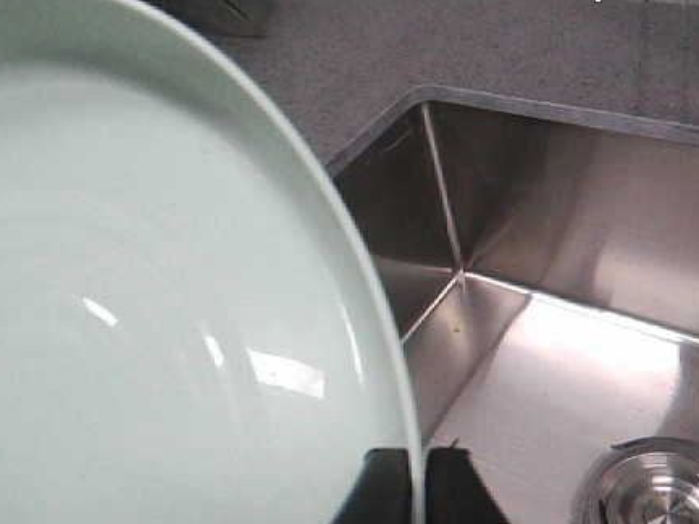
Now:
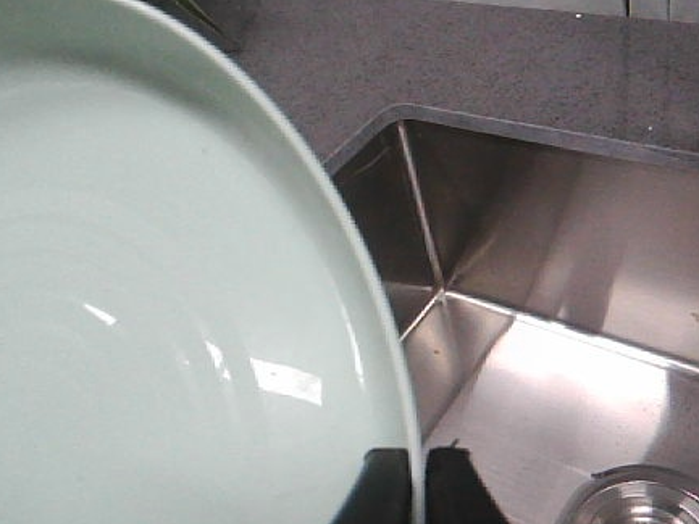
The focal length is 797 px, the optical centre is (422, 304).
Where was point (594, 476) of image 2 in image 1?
[614, 448]
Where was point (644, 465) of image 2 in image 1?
[664, 437]
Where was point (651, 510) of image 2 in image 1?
[671, 480]
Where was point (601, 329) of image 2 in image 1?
[618, 307]
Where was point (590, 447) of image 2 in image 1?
[609, 420]
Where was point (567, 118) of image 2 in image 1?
[589, 97]
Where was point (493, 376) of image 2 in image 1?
[511, 353]
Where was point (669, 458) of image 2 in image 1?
[687, 431]
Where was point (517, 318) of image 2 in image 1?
[534, 297]
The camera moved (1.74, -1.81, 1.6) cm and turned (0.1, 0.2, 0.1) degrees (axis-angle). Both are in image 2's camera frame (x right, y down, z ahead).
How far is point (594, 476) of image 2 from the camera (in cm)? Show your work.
Match in image 1: (614, 448)
Lens distortion: small
With the camera's turn undone = (614, 448) rotated by (-0.1, -0.2, -0.1) degrees = (611, 449)
Shift in y = 449 - 476 = -27 px
Pixels from centre = 449 - 304 = 145 px
Depth = (focal length · move down - pixels from centre · move ahead) / shift = (797 · (-1.81) - 145 · 1.6) / (-27) = (-1442.57 - 232) / (-27) = -1674.57 / (-27) = 62.0 cm
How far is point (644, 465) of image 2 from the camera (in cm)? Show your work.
Match in image 1: (664, 437)
Lens distortion: small
With the camera's turn undone = (664, 437) rotated by (-0.1, -0.2, -0.1) degrees = (661, 438)
Shift in y = 438 - 465 = -27 px
Pixels from centre = 438 - 304 = 134 px
Depth = (focal length · move down - pixels from centre · move ahead) / shift = (797 · (-1.81) - 134 · 1.6) / (-27) = (-1442.57 - 214.4) / (-27) = -1656.97 / (-27) = 61.4 cm
